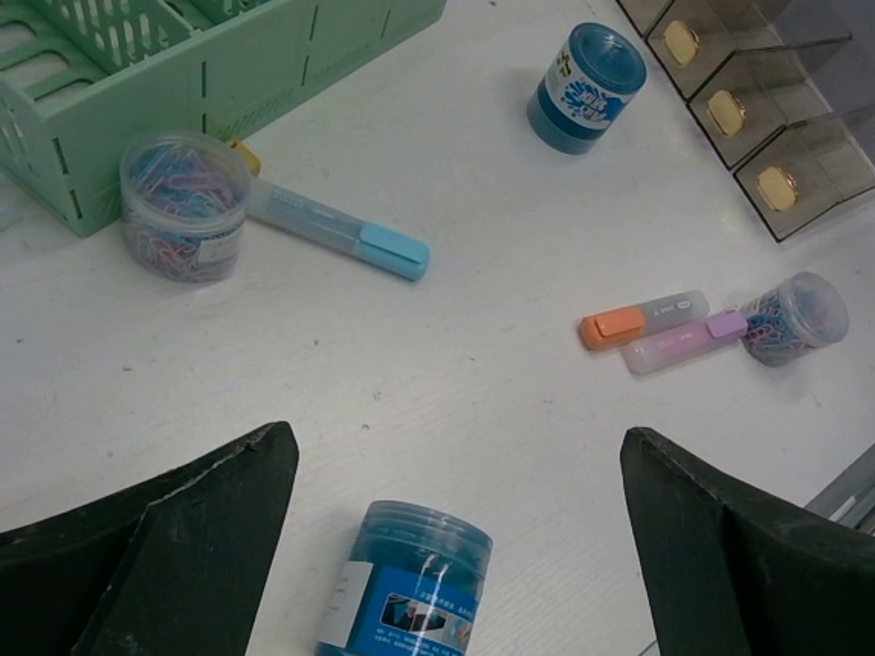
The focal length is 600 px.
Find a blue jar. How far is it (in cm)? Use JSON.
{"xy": [408, 588], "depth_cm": 25.0}
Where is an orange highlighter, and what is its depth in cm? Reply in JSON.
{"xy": [619, 327], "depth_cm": 40.9}
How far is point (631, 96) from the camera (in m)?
0.434
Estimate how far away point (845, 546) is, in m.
0.072
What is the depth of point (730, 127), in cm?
53.1
